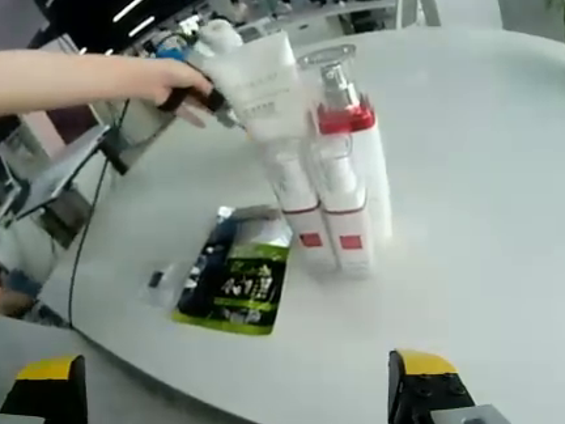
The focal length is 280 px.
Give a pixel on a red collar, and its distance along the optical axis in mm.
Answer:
(348, 119), 164 mm

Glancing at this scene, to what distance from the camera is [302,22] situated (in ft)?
6.493

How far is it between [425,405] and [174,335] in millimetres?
245

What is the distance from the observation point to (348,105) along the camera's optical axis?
16.2 centimetres

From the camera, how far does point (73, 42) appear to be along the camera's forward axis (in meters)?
2.988

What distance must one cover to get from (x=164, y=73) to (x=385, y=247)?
31.6cm

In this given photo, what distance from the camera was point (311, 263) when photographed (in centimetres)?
25.4

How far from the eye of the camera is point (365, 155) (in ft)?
0.570

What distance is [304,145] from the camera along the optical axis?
6.76 inches

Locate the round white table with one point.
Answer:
[502, 249]

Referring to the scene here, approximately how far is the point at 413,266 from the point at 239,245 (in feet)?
0.594

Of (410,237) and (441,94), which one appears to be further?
(441,94)

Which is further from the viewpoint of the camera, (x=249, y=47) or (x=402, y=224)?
(x=402, y=224)

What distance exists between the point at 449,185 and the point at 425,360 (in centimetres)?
22.7

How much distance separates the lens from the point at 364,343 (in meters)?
0.184

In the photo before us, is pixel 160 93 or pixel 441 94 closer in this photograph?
pixel 160 93

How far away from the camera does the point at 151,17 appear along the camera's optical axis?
3.272m

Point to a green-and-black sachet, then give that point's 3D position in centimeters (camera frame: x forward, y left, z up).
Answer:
(242, 279), at (26.5, 3.8, -6.6)

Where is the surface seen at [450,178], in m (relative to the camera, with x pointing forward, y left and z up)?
(0.265, -0.187, 0.040)

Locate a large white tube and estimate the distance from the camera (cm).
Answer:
[263, 79], 16.9 cm

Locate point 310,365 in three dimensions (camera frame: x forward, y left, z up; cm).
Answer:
(18.5, -2.5, -11.3)
